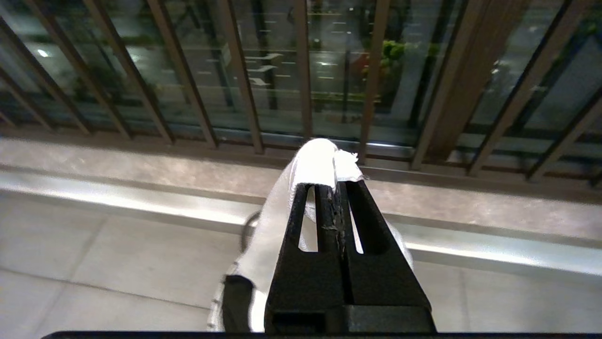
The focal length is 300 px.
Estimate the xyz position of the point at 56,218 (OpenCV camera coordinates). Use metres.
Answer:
(-0.899, 0.183, 1.111)

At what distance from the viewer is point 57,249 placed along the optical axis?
104.1 cm

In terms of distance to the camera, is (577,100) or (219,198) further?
(219,198)

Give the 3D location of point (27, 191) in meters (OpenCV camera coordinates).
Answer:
(-1.034, 0.089, 1.142)

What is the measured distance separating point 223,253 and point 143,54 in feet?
2.013

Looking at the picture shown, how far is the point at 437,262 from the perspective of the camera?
88.8 cm

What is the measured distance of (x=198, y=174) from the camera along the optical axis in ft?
2.731

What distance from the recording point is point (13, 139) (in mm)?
977

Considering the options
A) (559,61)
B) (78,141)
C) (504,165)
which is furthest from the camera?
(78,141)

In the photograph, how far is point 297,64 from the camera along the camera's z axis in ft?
1.882

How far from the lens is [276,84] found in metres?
0.640

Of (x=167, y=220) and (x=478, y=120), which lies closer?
(x=478, y=120)

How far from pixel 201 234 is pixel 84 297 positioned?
1.283ft

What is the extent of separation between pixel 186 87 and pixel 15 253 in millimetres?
947

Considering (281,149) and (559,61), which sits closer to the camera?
(559,61)

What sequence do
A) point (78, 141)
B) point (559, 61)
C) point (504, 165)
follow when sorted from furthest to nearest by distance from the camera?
point (78, 141)
point (504, 165)
point (559, 61)

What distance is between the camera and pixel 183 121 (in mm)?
792

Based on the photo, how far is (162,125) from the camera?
791 mm

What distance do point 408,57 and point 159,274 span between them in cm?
92.3

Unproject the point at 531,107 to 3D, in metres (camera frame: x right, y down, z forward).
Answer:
(0.419, -0.111, 0.562)

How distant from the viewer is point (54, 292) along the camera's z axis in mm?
956

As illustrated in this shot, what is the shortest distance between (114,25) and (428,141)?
67.2 centimetres

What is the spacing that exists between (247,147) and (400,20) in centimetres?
47.4
